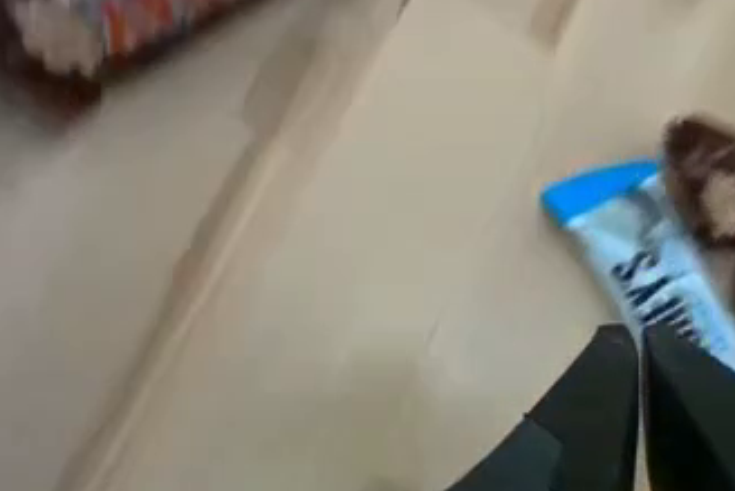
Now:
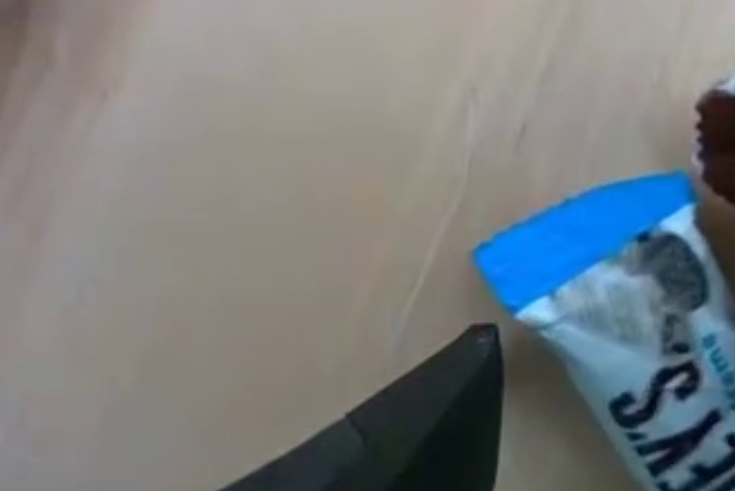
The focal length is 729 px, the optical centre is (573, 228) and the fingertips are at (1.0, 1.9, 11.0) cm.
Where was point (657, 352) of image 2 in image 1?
[637, 244]
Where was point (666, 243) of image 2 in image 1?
[642, 195]
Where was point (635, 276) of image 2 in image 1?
[627, 208]
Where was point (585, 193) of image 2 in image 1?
[603, 170]
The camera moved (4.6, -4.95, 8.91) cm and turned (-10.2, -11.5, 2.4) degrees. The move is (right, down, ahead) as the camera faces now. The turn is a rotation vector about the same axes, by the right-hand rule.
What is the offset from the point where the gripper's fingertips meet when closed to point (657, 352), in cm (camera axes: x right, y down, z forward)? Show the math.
Match in image 1: (637, 244)
Lens distortion: small
With the camera's turn undone = (637, 244) rotated by (10.2, 11.5, -2.4) degrees = (789, 105)
Parallax in y = 105 − 352 = -247 px
Pixels from centre = 105 − 228 = -123 px
Depth = (focal length × move down − pixels from centre × move ahead) ÷ parallax = (729 × (-4.95) − (-123) × 8.91) ÷ (-247) = (-3608.55 − (-1095.93)) ÷ (-247) = -2512.62 ÷ (-247) = 10.2 cm
Right of the camera = (x − centre x) × depth ÷ focal length = (657 − 573) × 10.2 ÷ 729 = 1.2 cm
Down from the camera = (y − centre y) × depth ÷ focal length = (352 − 228) × 10.2 ÷ 729 = 1.7 cm
From the fingertips = (right, down, depth) − fingertips = (1.2, 1.7, 10.2) − (1.0, 1.9, 11.0) = (0.2, -0.2, -0.8) cm
Would the fingertips close on that exact spot? yes
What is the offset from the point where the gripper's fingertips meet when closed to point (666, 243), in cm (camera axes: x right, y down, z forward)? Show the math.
Match in image 1: (642, 195)
Lens distortion: small
With the camera's turn undone = (642, 195) rotated by (10.2, 11.5, -2.4) degrees = (794, 52)
Parallax in y = 52 − 243 = -191 px
Pixels from centre = 52 − 228 = -176 px
Depth = (focal length × move down − pixels from centre × move ahead) ÷ parallax = (729 × (-4.95) − (-176) × 8.91) ÷ (-191) = (-3608.55 − (-1568.16)) ÷ (-191) = -2040.39 ÷ (-191) = 10.7 cm
Right of the camera = (x − centre x) × depth ÷ focal length = (666 − 573) × 10.7 ÷ 729 = 1.4 cm
Down from the camera = (y − centre y) × depth ÷ focal length = (243 − 228) × 10.7 ÷ 729 = 0.2 cm
From the fingertips = (right, down, depth) − fingertips = (1.4, 0.2, 10.7) − (1.0, 1.9, 11.0) = (0.4, -1.7, -0.3) cm
Would the fingertips close on that exact spot? maybe
